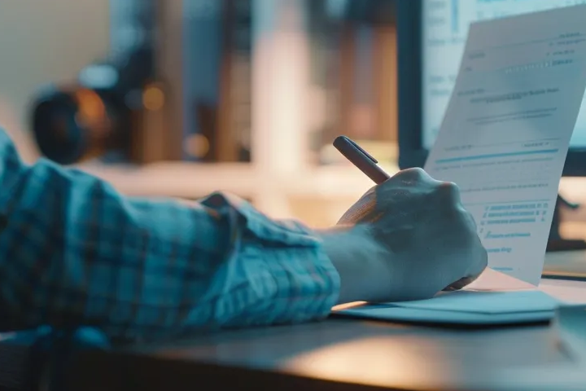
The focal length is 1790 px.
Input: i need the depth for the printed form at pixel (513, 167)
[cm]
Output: 153.7
